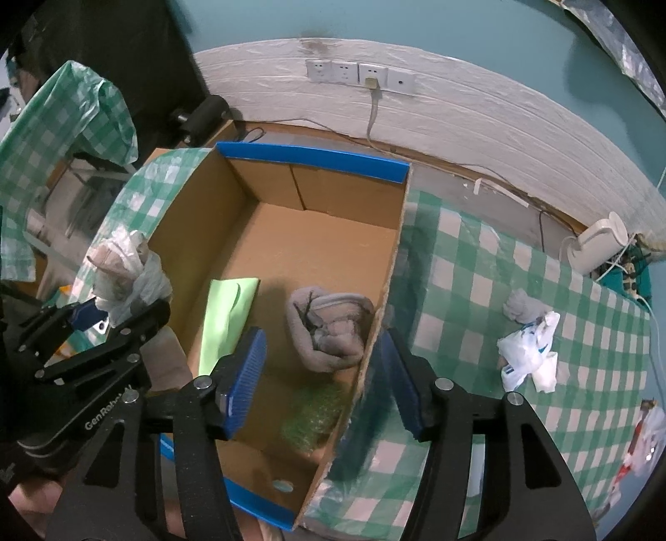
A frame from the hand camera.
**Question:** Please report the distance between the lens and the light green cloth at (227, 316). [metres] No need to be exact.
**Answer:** The camera is 0.28 metres from the light green cloth at (227, 316).

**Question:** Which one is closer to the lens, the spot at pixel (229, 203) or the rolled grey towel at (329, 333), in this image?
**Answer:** The rolled grey towel at (329, 333).

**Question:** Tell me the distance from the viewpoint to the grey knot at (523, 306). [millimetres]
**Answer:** The camera is 225 millimetres from the grey knot at (523, 306).

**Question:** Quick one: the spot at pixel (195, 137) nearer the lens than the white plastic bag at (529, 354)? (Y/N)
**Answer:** N

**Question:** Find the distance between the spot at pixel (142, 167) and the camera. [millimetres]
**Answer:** Roughly 409 millimetres from the viewpoint.

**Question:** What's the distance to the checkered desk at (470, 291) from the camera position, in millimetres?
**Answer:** That's 264 millimetres.

